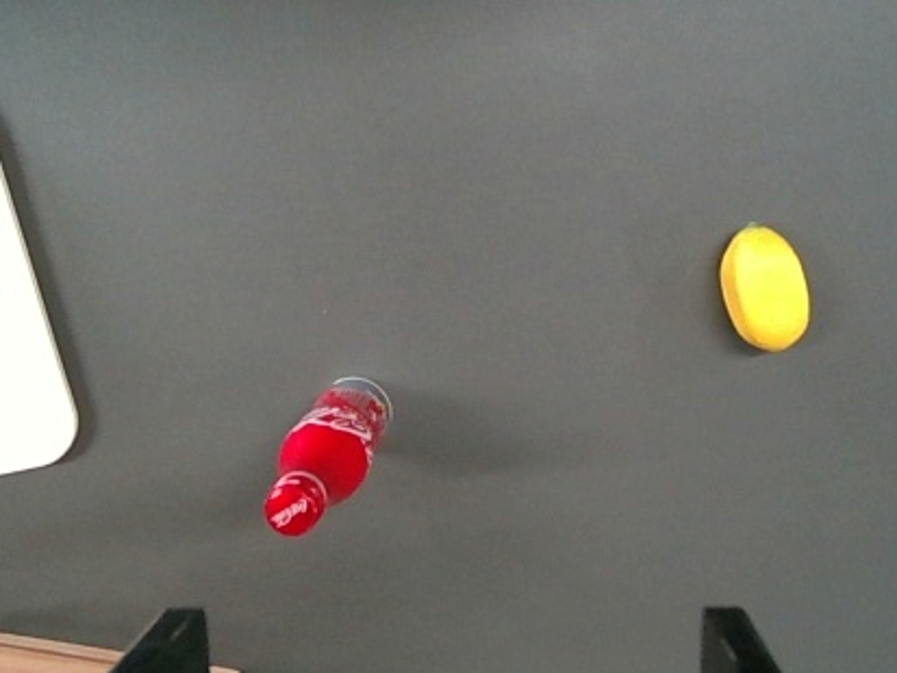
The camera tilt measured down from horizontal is 81 deg.
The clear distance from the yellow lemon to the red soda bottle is 0.24 m.
